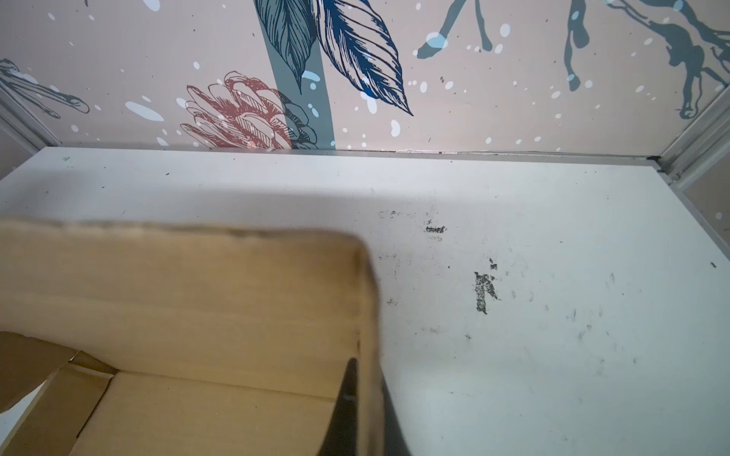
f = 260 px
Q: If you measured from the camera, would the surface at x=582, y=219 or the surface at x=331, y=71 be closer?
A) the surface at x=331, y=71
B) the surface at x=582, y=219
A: B) the surface at x=582, y=219
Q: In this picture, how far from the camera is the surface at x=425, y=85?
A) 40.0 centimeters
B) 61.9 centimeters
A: A) 40.0 centimeters
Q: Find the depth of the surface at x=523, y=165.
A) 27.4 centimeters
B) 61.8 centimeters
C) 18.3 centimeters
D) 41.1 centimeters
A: D) 41.1 centimeters
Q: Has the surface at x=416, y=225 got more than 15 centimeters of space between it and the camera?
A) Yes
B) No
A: A) Yes
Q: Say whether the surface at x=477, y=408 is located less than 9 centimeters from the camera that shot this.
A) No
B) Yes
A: A) No
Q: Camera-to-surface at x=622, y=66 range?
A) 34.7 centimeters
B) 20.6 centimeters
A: A) 34.7 centimeters
